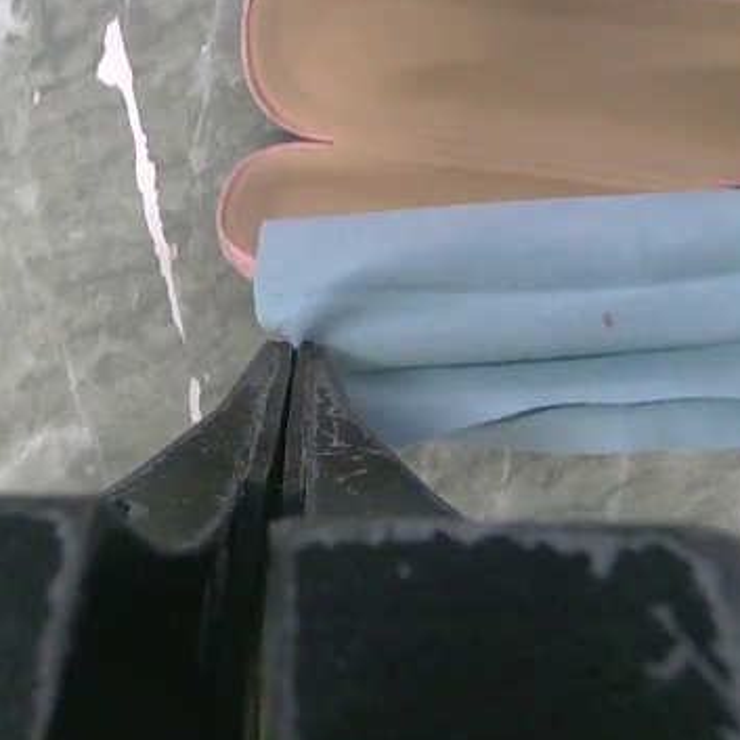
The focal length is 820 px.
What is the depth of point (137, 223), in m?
0.251
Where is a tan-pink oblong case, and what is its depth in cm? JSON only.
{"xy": [443, 72], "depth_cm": 23.1}
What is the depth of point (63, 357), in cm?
25.0
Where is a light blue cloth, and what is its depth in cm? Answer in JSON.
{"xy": [736, 317], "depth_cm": 15.1}
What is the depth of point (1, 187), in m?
0.253
